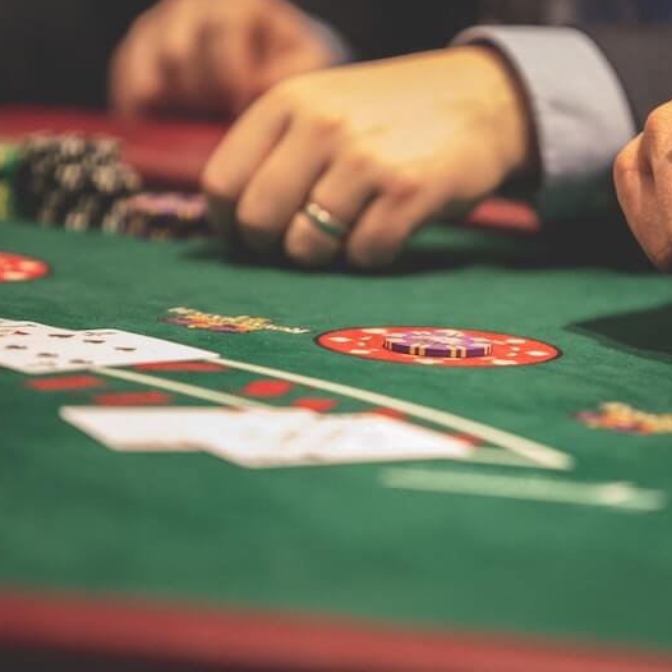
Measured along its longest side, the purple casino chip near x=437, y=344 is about 3.7 centimetres.
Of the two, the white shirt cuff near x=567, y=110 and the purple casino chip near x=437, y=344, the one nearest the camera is the purple casino chip.
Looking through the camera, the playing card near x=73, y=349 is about 72.3 centimetres away.
